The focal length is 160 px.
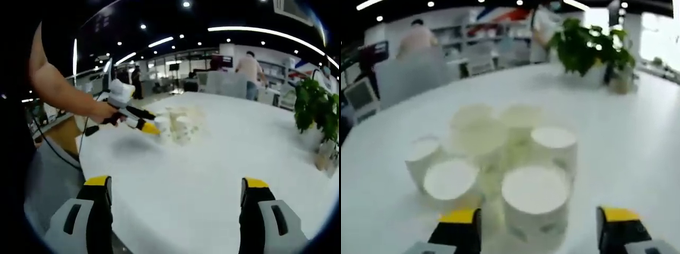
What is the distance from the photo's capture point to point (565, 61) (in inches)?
24.09

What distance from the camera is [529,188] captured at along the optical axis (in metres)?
0.111

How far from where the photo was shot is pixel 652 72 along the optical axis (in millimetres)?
1946

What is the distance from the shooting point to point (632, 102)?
46.6 centimetres

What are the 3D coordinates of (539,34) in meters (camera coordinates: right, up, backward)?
(0.218, 0.814, -1.241)

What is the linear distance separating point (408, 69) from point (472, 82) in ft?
1.341

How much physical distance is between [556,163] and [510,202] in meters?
0.072

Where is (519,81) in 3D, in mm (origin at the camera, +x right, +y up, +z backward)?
(37, 217, -744)

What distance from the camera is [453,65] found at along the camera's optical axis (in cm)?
241.6

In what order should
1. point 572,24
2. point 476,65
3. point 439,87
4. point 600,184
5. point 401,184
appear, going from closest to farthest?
point 600,184 → point 401,184 → point 572,24 → point 439,87 → point 476,65

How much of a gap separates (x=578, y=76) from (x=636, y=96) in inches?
11.77

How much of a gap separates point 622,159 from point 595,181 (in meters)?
0.081

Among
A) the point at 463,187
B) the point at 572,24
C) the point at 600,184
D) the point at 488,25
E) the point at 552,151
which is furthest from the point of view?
the point at 488,25

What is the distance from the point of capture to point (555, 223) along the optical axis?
100 millimetres

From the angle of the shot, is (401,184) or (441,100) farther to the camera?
(441,100)

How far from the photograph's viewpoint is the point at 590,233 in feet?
0.442

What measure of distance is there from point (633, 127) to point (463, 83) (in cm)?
79.9

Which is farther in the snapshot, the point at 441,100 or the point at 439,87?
the point at 439,87

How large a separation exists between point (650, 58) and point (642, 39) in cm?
65.7

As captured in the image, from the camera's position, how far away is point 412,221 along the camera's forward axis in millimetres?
166

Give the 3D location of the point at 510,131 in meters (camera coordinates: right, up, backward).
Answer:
(0.000, -0.005, -0.188)

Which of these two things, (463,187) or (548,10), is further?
(548,10)

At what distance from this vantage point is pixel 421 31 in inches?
63.55
